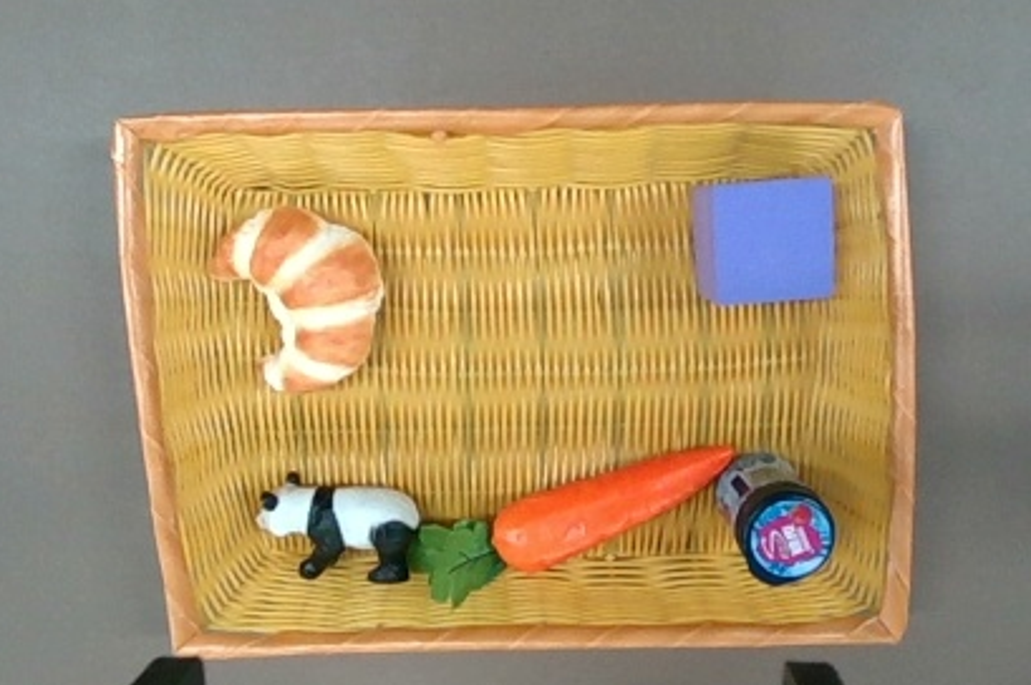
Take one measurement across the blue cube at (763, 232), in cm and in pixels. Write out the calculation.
Physical size ≈ 6.0 cm
Opposite edges: (761, 182), (768, 303)
Size in the image = sqrt((768 - 761)^2 + (303 - 182)^2) = 121 px
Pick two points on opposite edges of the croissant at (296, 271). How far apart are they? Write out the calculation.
Physical size ≈ 9.5 cm
Opposite edges: (264, 209), (348, 373)
Size in the image = sqrt((348 - 264)^2 + (373 - 209)^2) = 184 px
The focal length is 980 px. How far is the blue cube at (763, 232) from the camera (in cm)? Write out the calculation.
Distance = focal length * physical size / size in the image = 980 * 6.0 / 121 = 48.6 cm
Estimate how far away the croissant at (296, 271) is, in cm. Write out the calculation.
Distance = focal length * physical size / size in the image = 980 * 9.5 / 184 = 50.6 cm
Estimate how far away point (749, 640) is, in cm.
51.3
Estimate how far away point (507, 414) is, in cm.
55.9
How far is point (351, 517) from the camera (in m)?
0.535
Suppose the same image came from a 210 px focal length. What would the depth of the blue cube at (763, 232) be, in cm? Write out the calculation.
Distance = focal length * physical size / size in the image = 210 * 6.0 / 121 = 10.4 cm
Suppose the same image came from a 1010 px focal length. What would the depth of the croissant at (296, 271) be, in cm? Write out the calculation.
Distance = focal length * physical size / size in the image = 1010 * 9.5 / 184 = 52.1 cm
